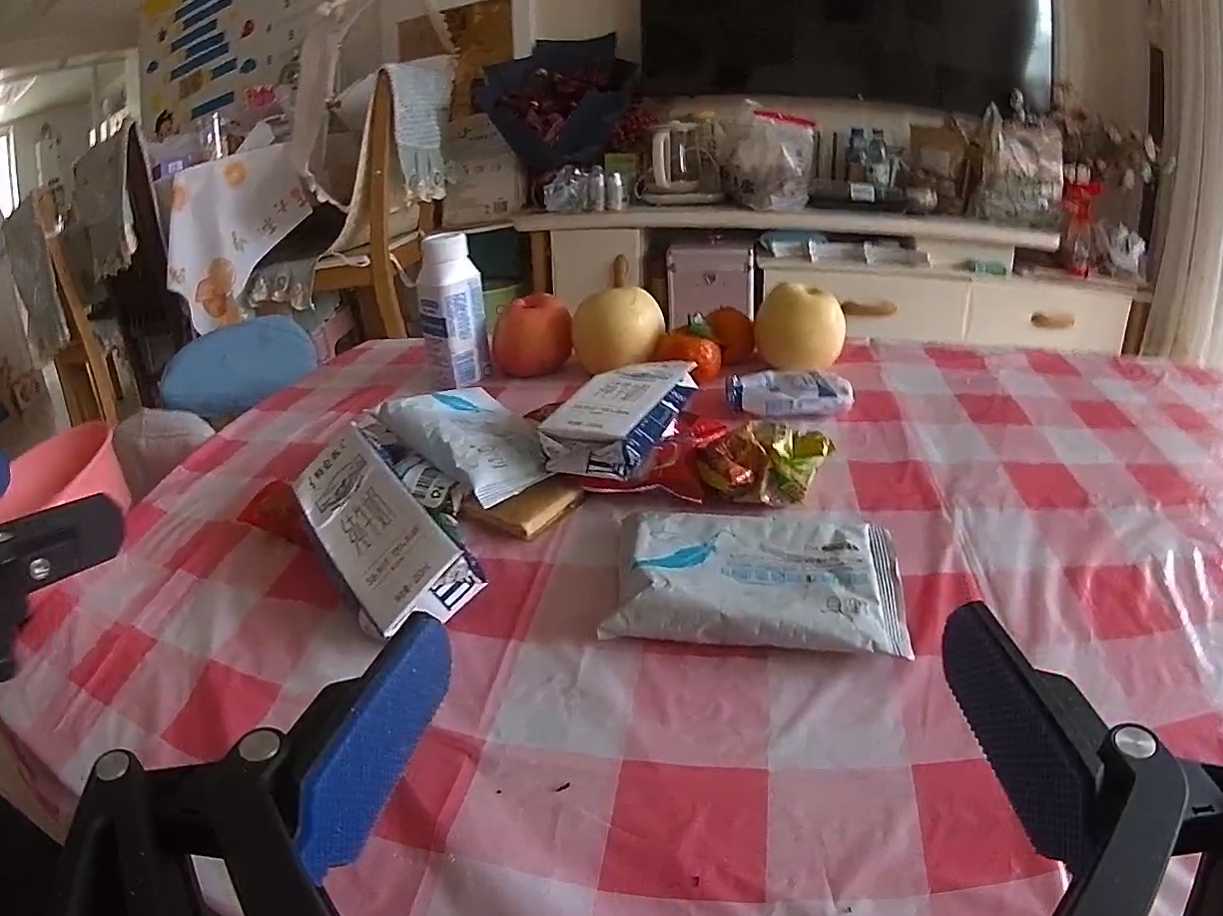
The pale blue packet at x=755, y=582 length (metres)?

Roughly 0.131 meters.

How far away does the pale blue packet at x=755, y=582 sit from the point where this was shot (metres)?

About 0.277 meters from the camera.

